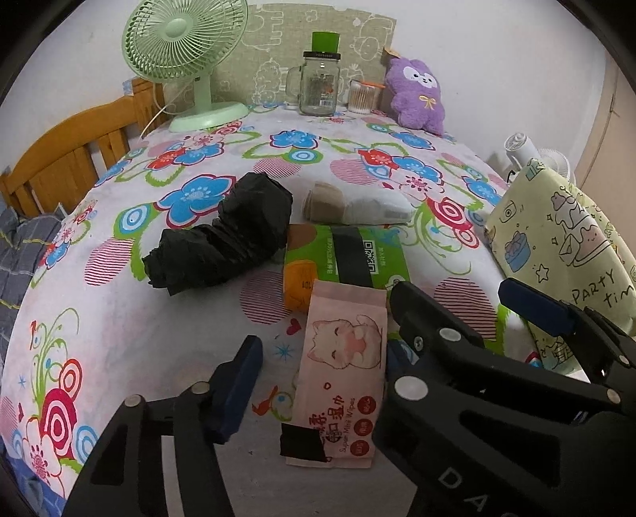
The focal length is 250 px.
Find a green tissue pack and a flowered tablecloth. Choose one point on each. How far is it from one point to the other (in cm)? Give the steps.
Green tissue pack: pixel (346, 259), depth ≈ 13.7 cm
Flowered tablecloth: pixel (119, 338), depth ≈ 11.4 cm
Gap across the image ≈ 15.2 cm
Depth gap = 13.7 - 11.4 = 2.3 cm
Straight-line distance = √(gap across the image² + depth gap²) = √(15.2² + 2.3²) = 15.4 cm
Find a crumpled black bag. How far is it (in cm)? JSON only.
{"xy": [223, 238], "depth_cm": 13.9}
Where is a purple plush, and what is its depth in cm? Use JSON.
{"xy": [417, 95], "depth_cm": 38.6}
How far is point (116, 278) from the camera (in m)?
0.14
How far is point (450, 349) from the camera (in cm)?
6.2
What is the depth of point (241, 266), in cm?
14.5
